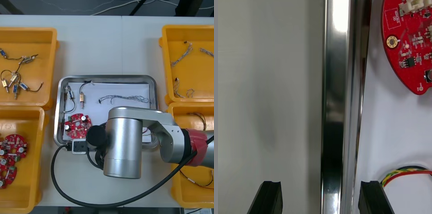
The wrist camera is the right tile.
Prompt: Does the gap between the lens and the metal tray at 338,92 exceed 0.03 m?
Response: yep

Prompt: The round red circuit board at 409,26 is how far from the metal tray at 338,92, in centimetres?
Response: The distance separating the metal tray at 338,92 and the round red circuit board at 409,26 is roughly 5.3 cm.

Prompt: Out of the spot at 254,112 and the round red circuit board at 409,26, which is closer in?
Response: Of the spot at 254,112 and the round red circuit board at 409,26, the one in front from the camera's view is the round red circuit board at 409,26.

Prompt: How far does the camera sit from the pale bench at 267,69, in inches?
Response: The pale bench at 267,69 appears at a camera distance of 4.3 in.

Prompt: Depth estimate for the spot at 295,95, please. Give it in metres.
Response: The spot at 295,95 appears at a camera distance of 0.114 m.

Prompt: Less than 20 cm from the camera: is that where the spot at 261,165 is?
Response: yep

